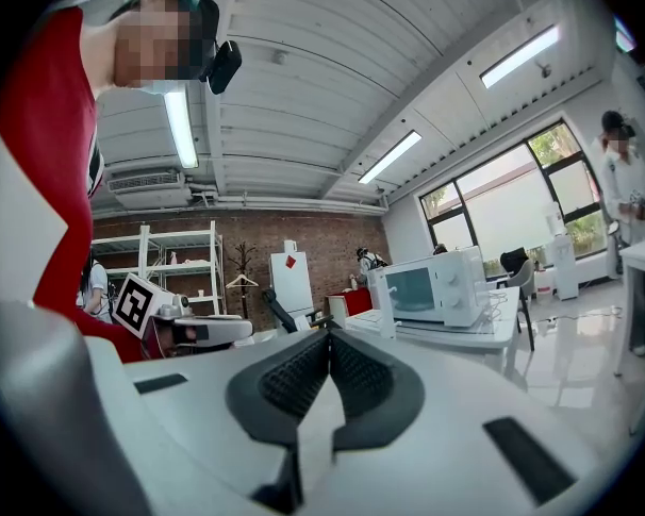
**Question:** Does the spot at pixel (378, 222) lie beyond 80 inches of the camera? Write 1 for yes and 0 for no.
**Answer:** 1

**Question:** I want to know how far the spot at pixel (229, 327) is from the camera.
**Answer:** roughly 18.8 centimetres

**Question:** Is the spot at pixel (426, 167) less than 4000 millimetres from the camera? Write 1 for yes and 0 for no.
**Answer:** 1

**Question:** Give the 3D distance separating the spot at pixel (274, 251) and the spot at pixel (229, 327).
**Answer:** roughly 273.7 centimetres

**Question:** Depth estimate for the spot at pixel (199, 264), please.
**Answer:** roughly 179.6 centimetres

